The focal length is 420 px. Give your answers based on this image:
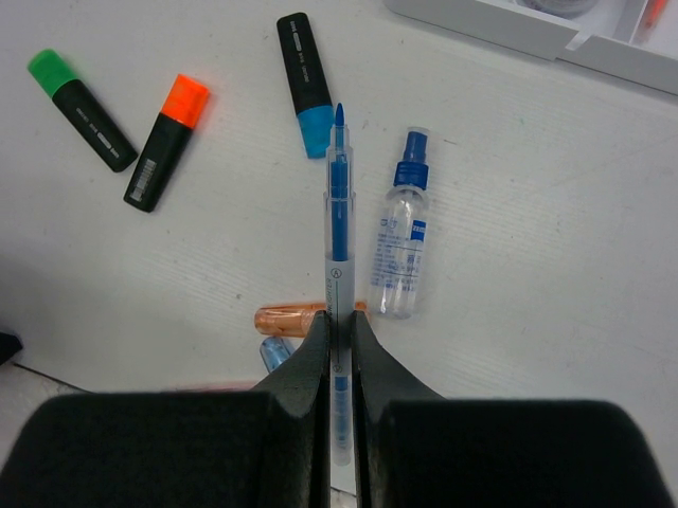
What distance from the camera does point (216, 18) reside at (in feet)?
1.034

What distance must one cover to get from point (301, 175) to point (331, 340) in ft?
0.680

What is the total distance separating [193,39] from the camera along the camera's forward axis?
12.50 inches

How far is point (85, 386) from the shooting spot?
1.088 ft

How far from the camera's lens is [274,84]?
312 millimetres

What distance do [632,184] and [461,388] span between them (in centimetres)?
18.9

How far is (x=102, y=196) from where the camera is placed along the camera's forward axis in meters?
0.327

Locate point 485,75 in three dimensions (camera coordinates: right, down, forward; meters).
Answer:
(0.099, -0.133, 0.298)

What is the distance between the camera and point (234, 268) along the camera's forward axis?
31.8cm

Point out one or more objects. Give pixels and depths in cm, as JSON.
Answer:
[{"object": "orange capsule", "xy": [288, 318], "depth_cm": 30.6}, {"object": "green highlighter", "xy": [79, 109], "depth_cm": 31.1}, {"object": "pen", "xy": [338, 212], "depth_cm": 12.6}, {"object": "orange highlighter", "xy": [166, 141], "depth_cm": 30.7}, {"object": "blue highlighter", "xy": [304, 85], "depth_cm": 29.5}, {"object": "blue capsule", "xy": [275, 351], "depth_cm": 30.7}]

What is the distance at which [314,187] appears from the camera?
1.021 feet

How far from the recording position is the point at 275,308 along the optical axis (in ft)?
1.021

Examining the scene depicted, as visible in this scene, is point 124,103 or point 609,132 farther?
point 124,103

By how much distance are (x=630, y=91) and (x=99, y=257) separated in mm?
415

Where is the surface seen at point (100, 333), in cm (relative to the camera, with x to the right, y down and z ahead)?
(-19.8, 5.9, 33.0)

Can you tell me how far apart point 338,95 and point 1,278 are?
0.310 metres

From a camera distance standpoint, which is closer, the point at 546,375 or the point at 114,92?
the point at 546,375
